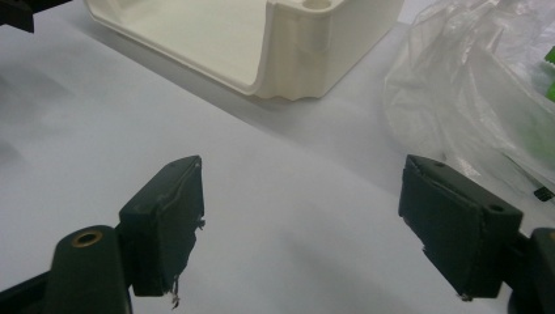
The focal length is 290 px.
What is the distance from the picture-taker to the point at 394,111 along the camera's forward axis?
0.199m

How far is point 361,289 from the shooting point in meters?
0.141

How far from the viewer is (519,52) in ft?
0.781

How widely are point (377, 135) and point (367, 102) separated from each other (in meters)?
0.034

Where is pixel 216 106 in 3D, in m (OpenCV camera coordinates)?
(-0.048, -0.040, 0.227)

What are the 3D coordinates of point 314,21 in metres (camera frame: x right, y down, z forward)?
(0.020, -0.072, 0.151)

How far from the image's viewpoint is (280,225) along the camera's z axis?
0.536 feet

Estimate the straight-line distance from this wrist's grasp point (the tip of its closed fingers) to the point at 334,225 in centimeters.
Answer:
6.4

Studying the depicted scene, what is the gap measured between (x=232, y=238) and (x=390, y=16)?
0.237m

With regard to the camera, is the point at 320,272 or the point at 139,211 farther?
the point at 320,272

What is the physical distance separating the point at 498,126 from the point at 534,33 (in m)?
0.172

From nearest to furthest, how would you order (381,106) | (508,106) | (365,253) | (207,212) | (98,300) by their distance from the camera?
1. (98,300)
2. (508,106)
3. (365,253)
4. (207,212)
5. (381,106)

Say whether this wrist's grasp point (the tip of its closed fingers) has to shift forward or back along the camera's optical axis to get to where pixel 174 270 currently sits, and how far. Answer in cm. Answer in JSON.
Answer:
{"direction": "back", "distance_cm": 4.1}

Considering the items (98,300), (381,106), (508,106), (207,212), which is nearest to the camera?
(98,300)

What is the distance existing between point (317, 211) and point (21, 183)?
7.71 inches

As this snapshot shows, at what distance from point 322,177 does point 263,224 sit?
1.90 inches

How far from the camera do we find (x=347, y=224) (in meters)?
0.162

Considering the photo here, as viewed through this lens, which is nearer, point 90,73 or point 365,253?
point 365,253

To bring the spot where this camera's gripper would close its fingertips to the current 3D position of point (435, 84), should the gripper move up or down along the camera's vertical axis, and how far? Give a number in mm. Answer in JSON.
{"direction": "up", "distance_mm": 42}

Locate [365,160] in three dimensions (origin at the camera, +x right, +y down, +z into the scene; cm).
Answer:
(5.9, 0.2, 18.8)

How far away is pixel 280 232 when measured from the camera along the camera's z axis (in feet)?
0.529

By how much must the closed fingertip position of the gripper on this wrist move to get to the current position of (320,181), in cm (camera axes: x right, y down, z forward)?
(1.8, 0.9, 6.8)

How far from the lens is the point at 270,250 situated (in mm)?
155

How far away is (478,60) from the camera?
0.130m

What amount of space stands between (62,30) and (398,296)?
0.401 metres

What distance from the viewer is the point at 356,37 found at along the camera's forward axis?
0.211 metres

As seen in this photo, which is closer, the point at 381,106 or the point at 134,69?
the point at 381,106
